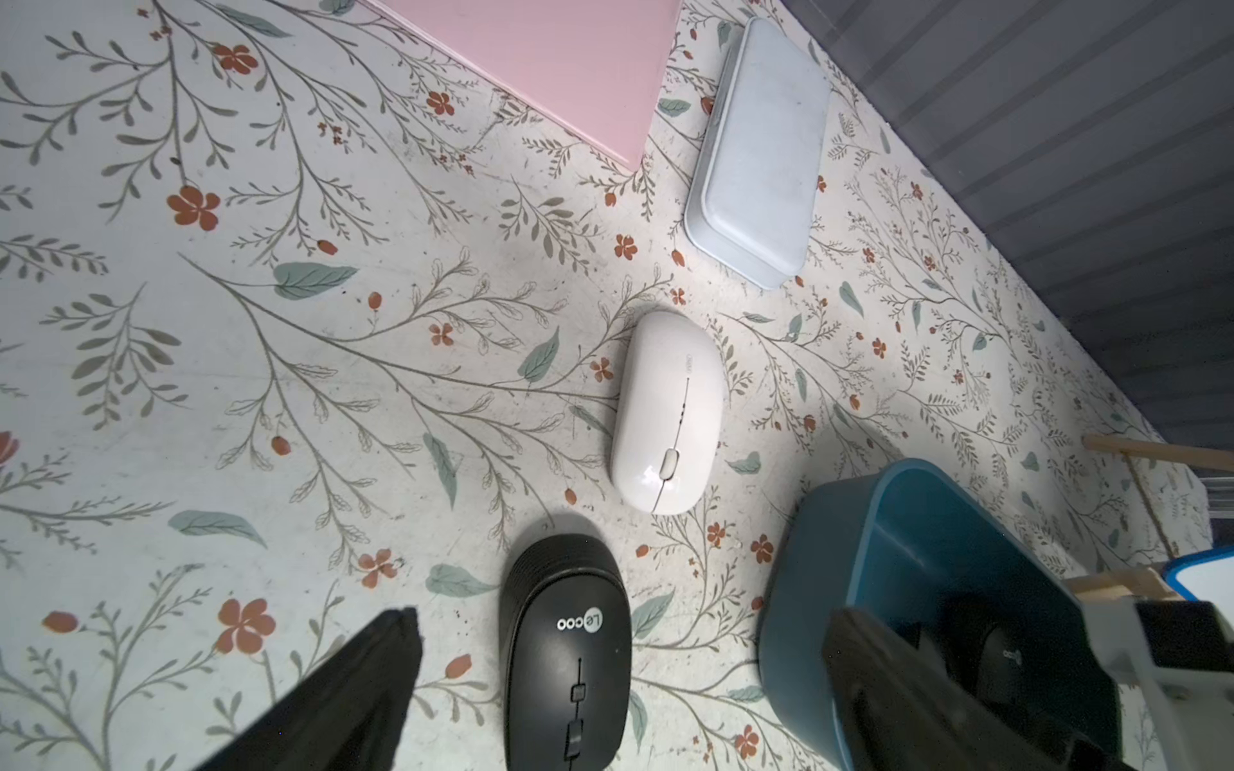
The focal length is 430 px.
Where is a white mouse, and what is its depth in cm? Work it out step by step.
Position in the image: (670, 410)
Edges: (654, 514), (684, 317)
Size in the image = √((684 − 654)² + (514 − 317)²) = 199 px
Real size ≈ 10.5 cm
Depth = focal length × real size / size in the image = 430 × 10.5 / 199 = 22.7 cm
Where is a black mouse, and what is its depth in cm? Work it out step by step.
Position in the image: (563, 628)
Edges: (500, 652), (630, 652)
Size in the image = 630 − 500 = 130 px
Real size ≈ 5.8 cm
Depth = focal length × real size / size in the image = 430 × 5.8 / 130 = 19.2 cm
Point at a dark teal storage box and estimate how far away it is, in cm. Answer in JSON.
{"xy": [893, 541], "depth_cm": 31.4}
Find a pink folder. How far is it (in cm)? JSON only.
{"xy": [576, 57], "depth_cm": 28.4}
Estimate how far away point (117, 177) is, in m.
0.178
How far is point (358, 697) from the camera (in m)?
0.076
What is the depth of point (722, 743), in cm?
23.3
